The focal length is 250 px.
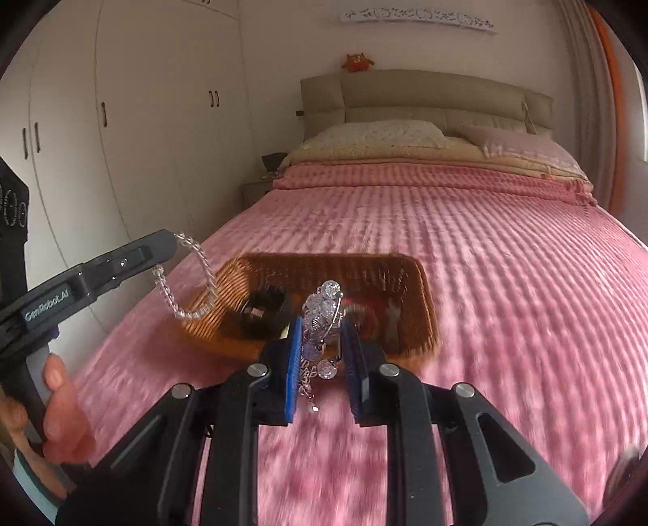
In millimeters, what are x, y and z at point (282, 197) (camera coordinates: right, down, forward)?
(-143, -234, 860)

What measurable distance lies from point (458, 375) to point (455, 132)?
4.923ft

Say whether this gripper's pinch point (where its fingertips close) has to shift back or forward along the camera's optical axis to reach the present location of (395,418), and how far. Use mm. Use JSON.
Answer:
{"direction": "back", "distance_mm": 70}

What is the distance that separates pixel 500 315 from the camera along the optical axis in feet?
0.92

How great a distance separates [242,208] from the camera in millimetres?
1786

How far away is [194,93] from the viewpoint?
1.12 metres

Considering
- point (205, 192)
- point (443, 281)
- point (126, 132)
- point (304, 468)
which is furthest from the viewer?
point (205, 192)

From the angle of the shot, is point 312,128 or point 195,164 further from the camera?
point 312,128

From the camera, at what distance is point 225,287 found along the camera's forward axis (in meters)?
0.34

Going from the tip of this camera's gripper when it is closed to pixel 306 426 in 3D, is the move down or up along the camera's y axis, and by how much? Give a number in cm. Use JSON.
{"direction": "down", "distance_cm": 12.1}

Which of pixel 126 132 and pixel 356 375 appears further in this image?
pixel 126 132

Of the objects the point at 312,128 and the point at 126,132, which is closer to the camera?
the point at 126,132

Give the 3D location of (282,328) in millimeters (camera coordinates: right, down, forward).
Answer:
(-48, 77, 288)

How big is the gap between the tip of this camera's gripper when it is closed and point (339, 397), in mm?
142

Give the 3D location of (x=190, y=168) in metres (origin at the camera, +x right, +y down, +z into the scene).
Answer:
(-0.775, -0.556, 1.239)

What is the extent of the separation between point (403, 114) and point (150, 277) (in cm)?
171.6

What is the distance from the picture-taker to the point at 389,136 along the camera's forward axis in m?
1.03

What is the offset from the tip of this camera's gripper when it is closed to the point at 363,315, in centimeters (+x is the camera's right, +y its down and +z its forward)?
(4.5, 2.4, 15.6)

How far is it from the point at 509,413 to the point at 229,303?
0.38 meters

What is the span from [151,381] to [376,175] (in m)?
0.94

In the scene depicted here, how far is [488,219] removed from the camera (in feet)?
1.79

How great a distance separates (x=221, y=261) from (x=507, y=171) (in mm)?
1194

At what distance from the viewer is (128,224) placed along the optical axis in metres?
0.88

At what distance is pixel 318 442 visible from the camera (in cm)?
18.8

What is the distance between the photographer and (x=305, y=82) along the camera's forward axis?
139.2 centimetres

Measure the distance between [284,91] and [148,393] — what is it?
2.00m

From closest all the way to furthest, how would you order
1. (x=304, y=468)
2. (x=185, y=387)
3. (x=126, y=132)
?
1. (x=185, y=387)
2. (x=304, y=468)
3. (x=126, y=132)
